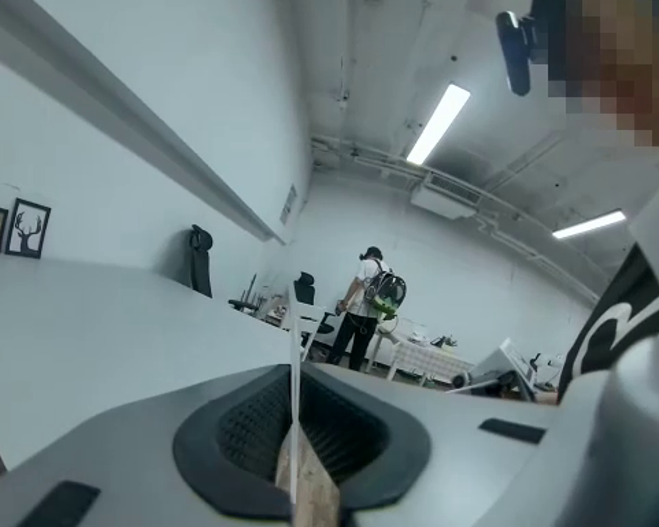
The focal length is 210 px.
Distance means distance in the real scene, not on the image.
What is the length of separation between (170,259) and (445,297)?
3525 mm

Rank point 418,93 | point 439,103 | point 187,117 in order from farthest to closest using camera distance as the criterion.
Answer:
point 418,93, point 439,103, point 187,117

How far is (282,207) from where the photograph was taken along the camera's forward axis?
7.872 feet

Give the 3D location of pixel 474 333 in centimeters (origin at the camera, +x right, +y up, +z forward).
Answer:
(241.5, -110.9, 304.8)

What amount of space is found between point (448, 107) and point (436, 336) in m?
2.966

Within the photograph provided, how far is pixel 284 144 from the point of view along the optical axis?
6.047ft

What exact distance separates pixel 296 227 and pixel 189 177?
2.201m

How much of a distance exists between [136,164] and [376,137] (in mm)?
2666

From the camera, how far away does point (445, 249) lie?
317.2cm

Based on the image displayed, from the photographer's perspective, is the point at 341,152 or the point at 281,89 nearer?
the point at 281,89

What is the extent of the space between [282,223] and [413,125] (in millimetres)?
1963

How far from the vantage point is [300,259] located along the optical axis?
3135mm

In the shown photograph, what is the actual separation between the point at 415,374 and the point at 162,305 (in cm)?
349.5

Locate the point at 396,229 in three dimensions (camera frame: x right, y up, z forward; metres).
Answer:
(1.046, 0.530, 3.195)

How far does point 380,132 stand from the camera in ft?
7.844

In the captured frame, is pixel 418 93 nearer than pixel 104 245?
No

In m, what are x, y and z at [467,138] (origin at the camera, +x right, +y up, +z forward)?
(1.673, 1.452, 2.082)

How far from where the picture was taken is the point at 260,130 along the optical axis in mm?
1368

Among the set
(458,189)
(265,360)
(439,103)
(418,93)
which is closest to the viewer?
(265,360)

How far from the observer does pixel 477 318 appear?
3071 mm

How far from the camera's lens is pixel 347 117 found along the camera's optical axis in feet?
7.426

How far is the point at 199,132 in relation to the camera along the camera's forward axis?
0.820 meters
